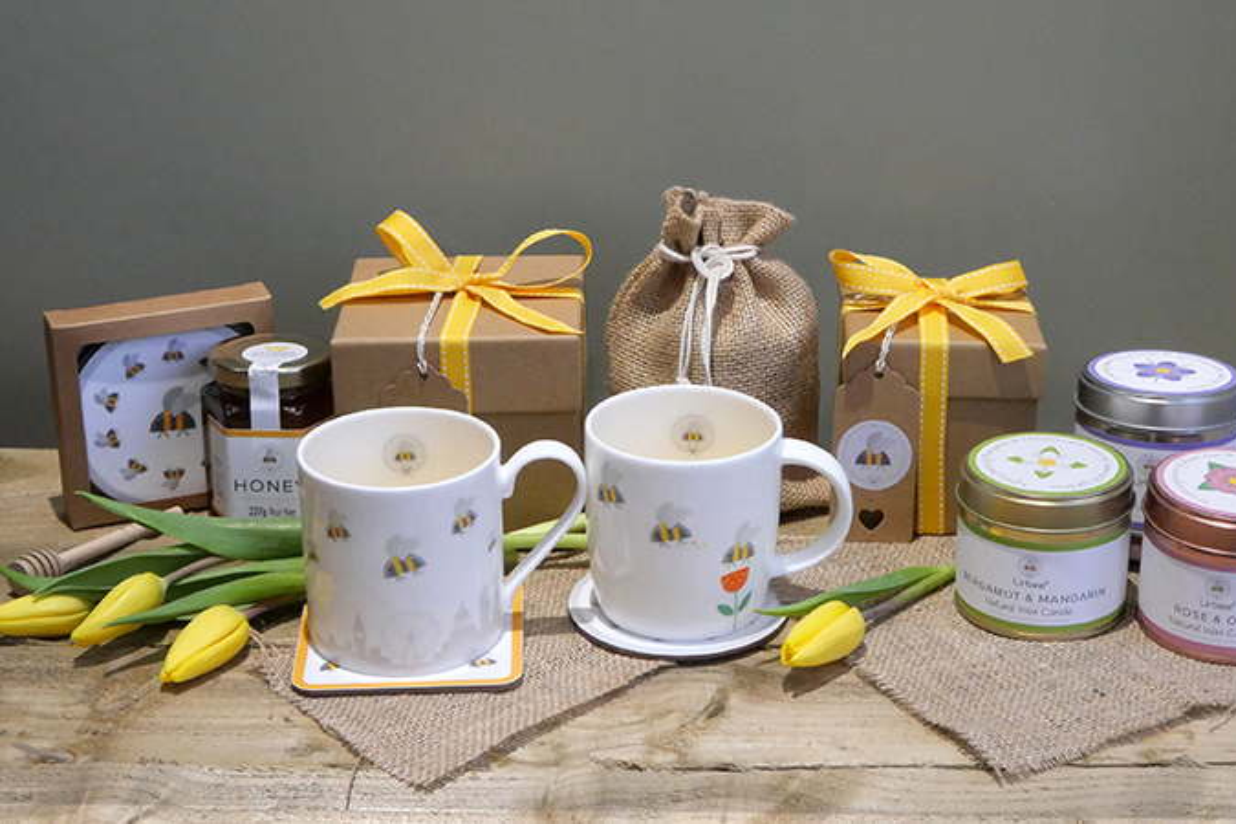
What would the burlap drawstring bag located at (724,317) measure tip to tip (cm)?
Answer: roughly 17.1cm
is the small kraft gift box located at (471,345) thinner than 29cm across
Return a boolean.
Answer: true
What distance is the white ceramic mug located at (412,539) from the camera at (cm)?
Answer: roughly 86.6cm
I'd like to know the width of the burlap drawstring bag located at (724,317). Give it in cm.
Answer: roughly 10.7cm
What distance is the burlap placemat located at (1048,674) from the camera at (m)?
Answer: roughly 0.907m
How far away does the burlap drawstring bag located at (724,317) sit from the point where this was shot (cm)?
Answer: roughly 103.8cm
